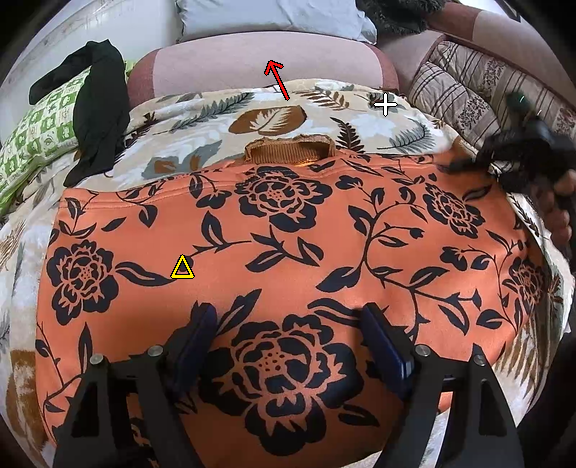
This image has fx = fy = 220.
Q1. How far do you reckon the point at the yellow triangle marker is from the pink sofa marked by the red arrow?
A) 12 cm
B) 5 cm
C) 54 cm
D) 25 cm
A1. C

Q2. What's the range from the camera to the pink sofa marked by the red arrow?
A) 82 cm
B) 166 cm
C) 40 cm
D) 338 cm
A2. C

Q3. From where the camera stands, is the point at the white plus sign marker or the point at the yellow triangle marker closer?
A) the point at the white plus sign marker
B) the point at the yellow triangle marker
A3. B

